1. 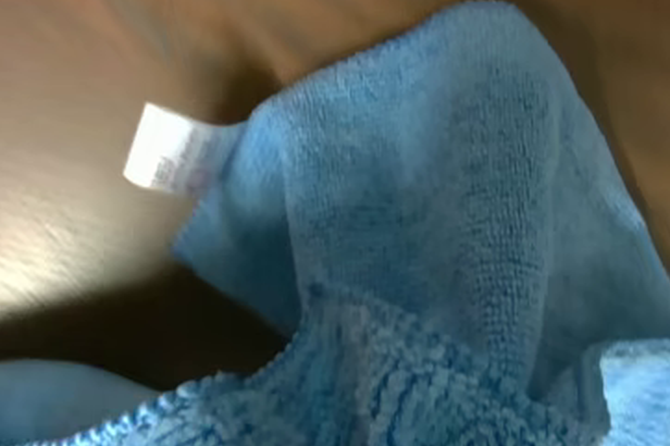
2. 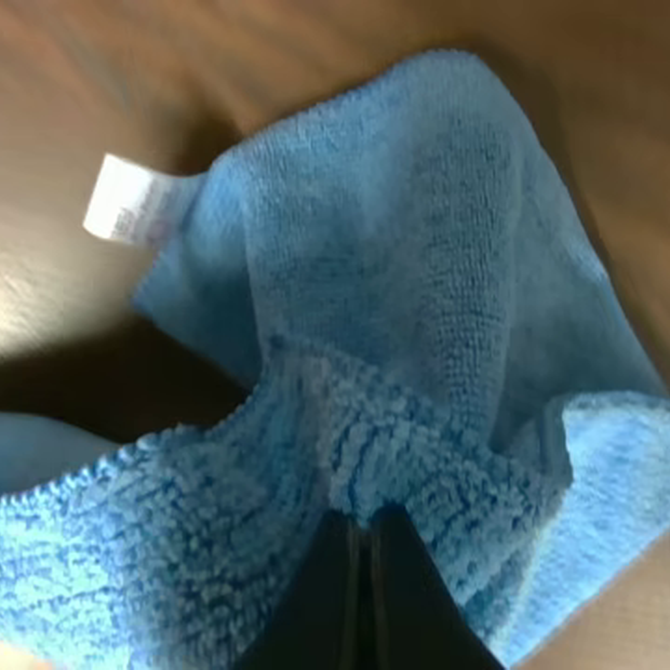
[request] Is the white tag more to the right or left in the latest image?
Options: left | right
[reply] left
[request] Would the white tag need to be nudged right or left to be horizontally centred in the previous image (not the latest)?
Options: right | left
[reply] right
